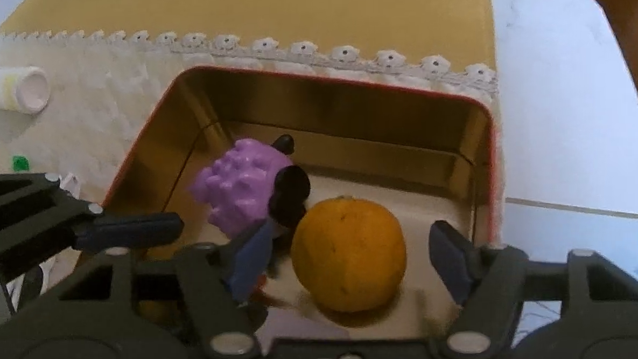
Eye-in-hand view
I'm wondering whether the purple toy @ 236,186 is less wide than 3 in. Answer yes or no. Yes
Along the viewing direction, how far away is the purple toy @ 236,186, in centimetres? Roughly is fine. 19 cm
